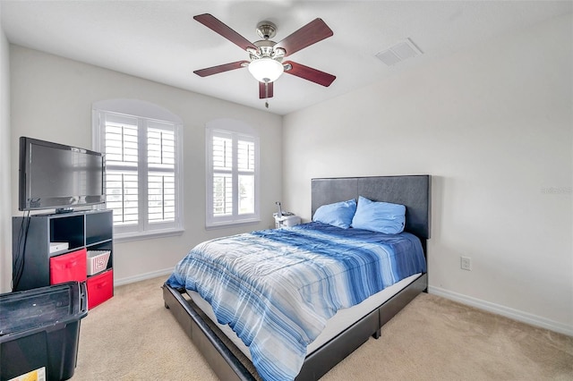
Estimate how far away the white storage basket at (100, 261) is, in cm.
257.0
